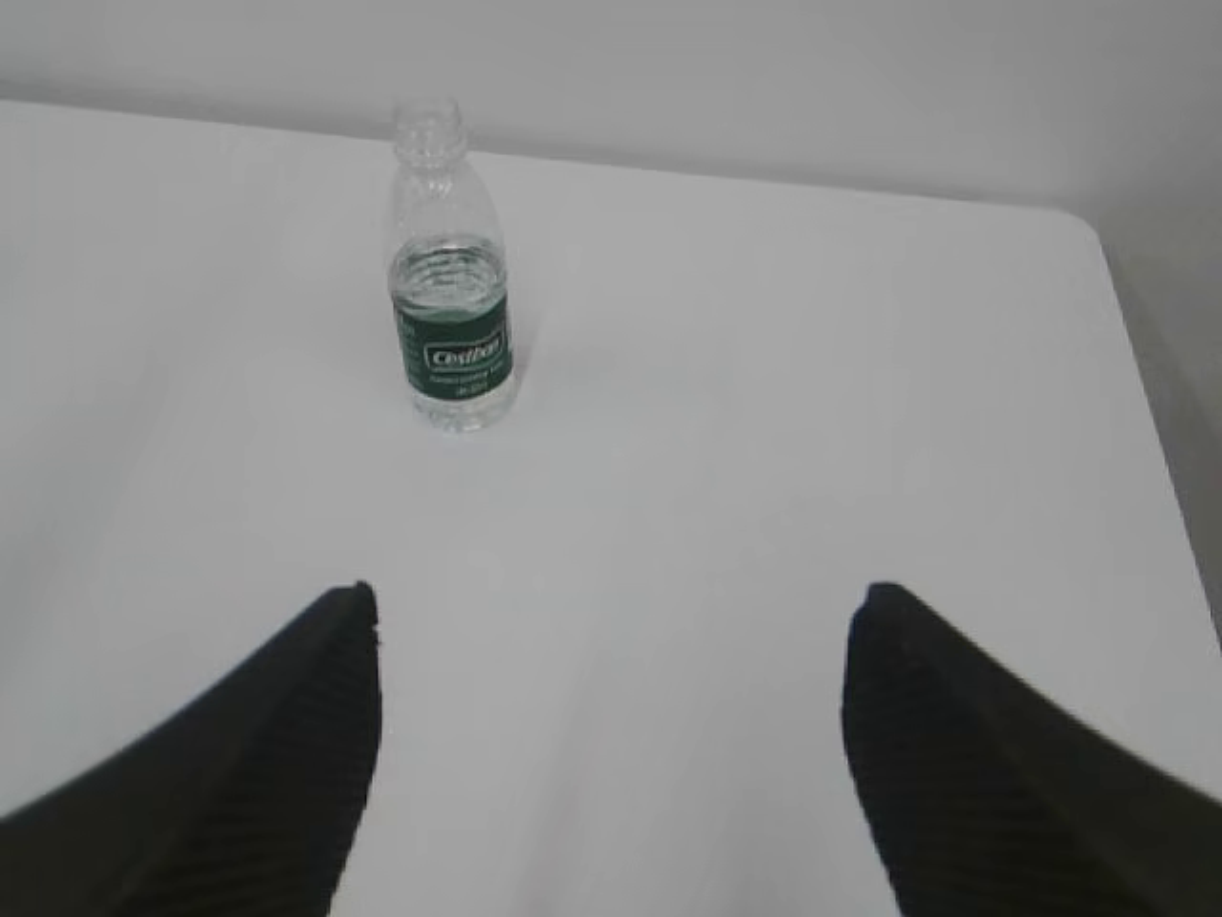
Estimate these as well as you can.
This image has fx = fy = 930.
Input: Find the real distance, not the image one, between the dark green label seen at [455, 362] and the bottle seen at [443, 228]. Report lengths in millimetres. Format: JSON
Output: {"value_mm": 71}
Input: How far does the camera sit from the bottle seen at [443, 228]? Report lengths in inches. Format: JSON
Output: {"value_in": 17.2}
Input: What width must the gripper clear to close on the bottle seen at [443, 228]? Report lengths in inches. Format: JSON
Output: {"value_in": 2.2}
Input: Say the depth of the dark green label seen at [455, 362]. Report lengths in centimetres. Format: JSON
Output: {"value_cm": 47.6}
